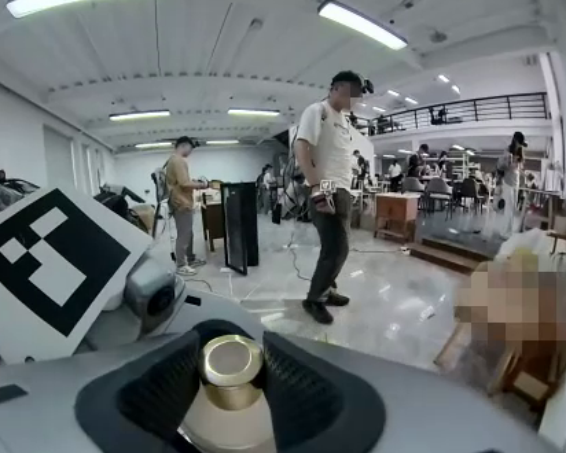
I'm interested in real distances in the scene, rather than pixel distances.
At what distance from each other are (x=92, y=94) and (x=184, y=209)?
2.85 metres

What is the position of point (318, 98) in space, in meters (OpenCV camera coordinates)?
(0.886, -2.868, 4.341)

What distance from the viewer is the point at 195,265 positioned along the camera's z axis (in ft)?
8.40

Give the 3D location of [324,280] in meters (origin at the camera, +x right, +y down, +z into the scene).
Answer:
(0.331, 0.415, 1.600)

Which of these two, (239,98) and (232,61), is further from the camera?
(239,98)

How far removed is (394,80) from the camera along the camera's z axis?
2.98 metres

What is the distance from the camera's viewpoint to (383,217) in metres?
3.70

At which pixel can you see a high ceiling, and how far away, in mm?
(243,45), 2225 mm

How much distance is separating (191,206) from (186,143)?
0.82 metres

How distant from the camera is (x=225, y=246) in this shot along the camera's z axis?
251.7 centimetres

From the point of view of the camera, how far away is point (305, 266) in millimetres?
2600

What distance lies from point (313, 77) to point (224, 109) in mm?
2240

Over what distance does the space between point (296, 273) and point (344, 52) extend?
3.20m

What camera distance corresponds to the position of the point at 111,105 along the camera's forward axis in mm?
2844

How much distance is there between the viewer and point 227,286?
6.886ft

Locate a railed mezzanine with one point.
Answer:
[489, 110]

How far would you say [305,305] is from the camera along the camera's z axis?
5.665ft

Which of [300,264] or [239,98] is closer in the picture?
[300,264]

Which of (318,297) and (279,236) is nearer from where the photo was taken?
(318,297)
